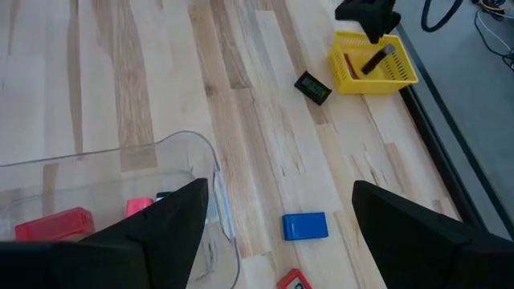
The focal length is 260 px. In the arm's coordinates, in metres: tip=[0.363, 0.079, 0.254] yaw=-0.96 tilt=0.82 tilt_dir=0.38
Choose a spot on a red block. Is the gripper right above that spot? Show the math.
Red block: at (132, 204)
Where the gripper would land: (216, 242)
Offset right in the picture ≈ -0.105 m
Offset up in the picture ≈ 0.037 m
Picture right, in the arm's axes = (cos(yaw), sin(yaw)) = (cos(-0.96), sin(-0.96)) = (0.574, -0.819)
Picture up, in the arm's axes = (-sin(yaw), cos(yaw)) = (0.819, 0.574)
Move = offset right · picture right + offset up · picture up = -0.105 · (0.574, -0.819) + 0.037 · (0.819, 0.574) = (-0.030, 0.107) m
New position = tip + move = (0.363, 0.079) + (-0.030, 0.107) = (0.333, 0.186) m
Distance to move = √((-0.030)² + 0.107²) = 0.111 m
Lined up (within 0.02 m)? 0.111 ≥ 0.02, so no
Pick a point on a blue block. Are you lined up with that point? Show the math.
Blue block: at (303, 225)
Where the gripper would land: (216, 242)
Offset right in the picture ≈ 0.121 m
Offset up in the picture ≈ 0.024 m
Picture right, in the arm's axes = (cos(yaw), sin(yaw)) = (cos(-0.96), sin(-0.96)) = (0.574, -0.819)
Picture up, in the arm's axes = (-sin(yaw), cos(yaw)) = (0.819, 0.574)
Move = offset right · picture right + offset up · picture up = 0.121 · (0.574, -0.819) + 0.024 · (0.819, 0.574) = (0.089, -0.085) m
New position = tip + move = (0.363, 0.079) + (0.089, -0.085) = (0.452, -0.006) m
Distance to move = √(0.089² + (-0.085)²) = 0.123 m
Lined up (within 0.02 m)? 0.123 ≥ 0.02, so no
